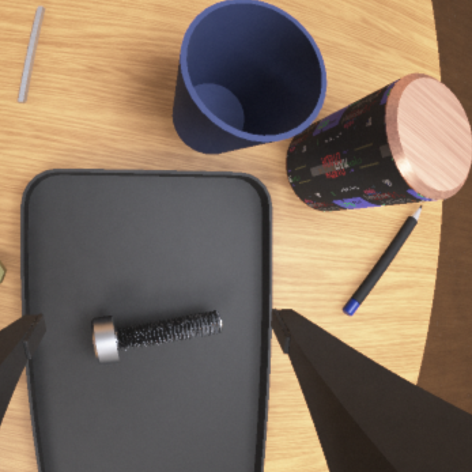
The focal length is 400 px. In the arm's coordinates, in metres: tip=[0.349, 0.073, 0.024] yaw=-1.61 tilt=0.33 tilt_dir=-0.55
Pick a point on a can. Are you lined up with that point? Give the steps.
Can: at (384, 148)
Going straight down, the gripper lands at: (134, 279)
Gap right in the image ≈ 0.110 m
Gap up in the image ≈ 0.065 m
Image right, in the arm's axes = (cos(yaw), sin(yaw)) = (cos(-1.61), sin(-1.61)) = (-0.039, -0.999)
Image up, in the arm's axes = (-sin(yaw), cos(yaw)) = (0.999, -0.039)
Move = gap right × image right + gap up × image up = 0.110 × (-0.039, -0.999) + 0.065 × (0.999, -0.039) = (0.061, -0.112) m
Target = tip + move = (0.349, 0.073) + (0.061, -0.112) = (0.410, -0.039) m
Length of the move = √(0.061² + (-0.112)²) = 0.128 m
Lined up (within 0.02 m)? 0.128 ≥ 0.02, so no
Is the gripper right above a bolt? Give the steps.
Bolt: at (147, 333)
Going straight down, the gripper lands at: (134, 279)
Gap right in the image ≈ 0.005 m
Gap up in the image ≈ -0.032 m
Image right, in the arm's axes = (cos(yaw), sin(yaw)) = (cos(-1.61), sin(-1.61)) = (-0.039, -0.999)
Image up, in the arm's axes = (-sin(yaw), cos(yaw)) = (0.999, -0.039)
Move = gap right × image right + gap up × image up = 0.005 × (-0.039, -0.999) + (-0.032) × (0.999, -0.039) = (-0.032, -0.004) m
Target = tip + move = (0.349, 0.073) + (-0.032, -0.004) = (0.317, 0.069) m
Length of the move = √((-0.032)² + (-0.004)²) = 0.032 m
Lined up (within 0.02 m)? 0.032 ≥ 0.02, so no
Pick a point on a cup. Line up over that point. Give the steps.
Cup: at (246, 78)
Going straight down, the gripper lands at: (134, 279)
Gap right in the image ≈ 0.074 m
Gap up in the image ≈ 0.129 m
Image right, in the arm's axes = (cos(yaw), sin(yaw)) = (cos(-1.61), sin(-1.61)) = (-0.039, -0.999)
Image up, in the arm's axes = (-sin(yaw), cos(yaw)) = (0.999, -0.039)
Move = gap right × image right + gap up × image up = 0.074 × (-0.039, -0.999) + 0.129 × (0.999, -0.039) = (0.126, -0.079) m
Target = tip + move = (0.349, 0.073) + (0.126, -0.079) = (0.475, -0.006) m
Length of the move = √(0.126² + (-0.079)²) = 0.149 m
Lined up to begin with (within 0.02 m)? 0.149 ≥ 0.02, so no
